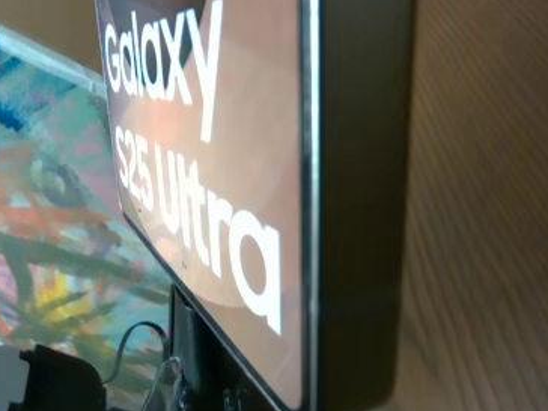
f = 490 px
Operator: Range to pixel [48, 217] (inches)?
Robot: 38.3 in
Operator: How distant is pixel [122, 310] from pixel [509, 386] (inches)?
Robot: 43.4 in
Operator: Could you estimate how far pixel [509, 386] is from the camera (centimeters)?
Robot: 23.4 cm
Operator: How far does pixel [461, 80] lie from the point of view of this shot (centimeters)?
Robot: 33.8 cm
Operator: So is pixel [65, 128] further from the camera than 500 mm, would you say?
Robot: Yep
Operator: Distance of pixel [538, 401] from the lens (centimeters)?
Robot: 22.3 cm
